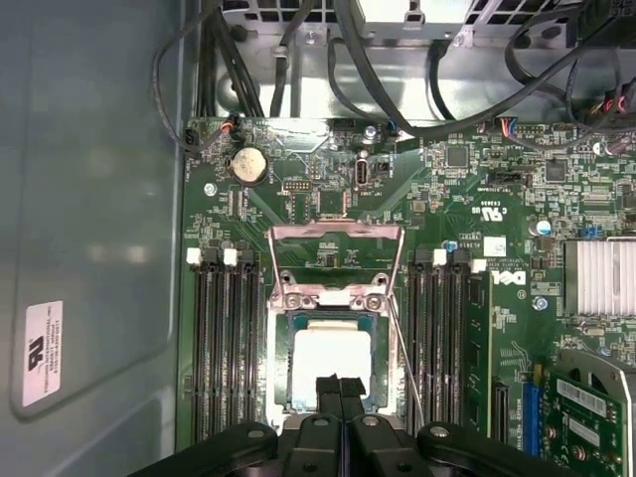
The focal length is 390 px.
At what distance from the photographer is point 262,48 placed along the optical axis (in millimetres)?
256

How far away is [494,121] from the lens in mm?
224

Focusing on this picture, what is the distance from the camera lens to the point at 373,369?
0.227 m

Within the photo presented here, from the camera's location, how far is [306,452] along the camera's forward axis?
0.095 m

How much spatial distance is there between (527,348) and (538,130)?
0.130 meters

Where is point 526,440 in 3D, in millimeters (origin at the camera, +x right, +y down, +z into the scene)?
(120, 114, 224)

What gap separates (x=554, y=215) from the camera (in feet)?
0.760

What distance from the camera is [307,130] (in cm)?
23.7

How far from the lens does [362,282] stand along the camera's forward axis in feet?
0.762

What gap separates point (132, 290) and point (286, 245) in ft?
0.289

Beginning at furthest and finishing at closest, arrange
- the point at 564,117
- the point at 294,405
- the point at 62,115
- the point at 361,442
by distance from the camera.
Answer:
the point at 564,117 → the point at 294,405 → the point at 62,115 → the point at 361,442

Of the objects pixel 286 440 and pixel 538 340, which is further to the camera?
pixel 538 340

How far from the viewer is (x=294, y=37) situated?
0.251 m

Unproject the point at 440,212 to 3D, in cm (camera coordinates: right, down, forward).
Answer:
(7.3, -1.9, 23.3)

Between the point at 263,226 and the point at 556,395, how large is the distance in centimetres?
18.2

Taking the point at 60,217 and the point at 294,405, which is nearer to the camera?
the point at 60,217

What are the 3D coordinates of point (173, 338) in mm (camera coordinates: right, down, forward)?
(-84, 55, 228)

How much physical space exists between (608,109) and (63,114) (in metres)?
0.266

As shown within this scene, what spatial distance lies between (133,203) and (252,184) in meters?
0.072

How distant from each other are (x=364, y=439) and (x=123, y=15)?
0.187 m

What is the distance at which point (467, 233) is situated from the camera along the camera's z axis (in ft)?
0.762

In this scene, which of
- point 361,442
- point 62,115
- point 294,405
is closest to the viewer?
point 361,442

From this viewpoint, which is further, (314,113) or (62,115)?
(314,113)
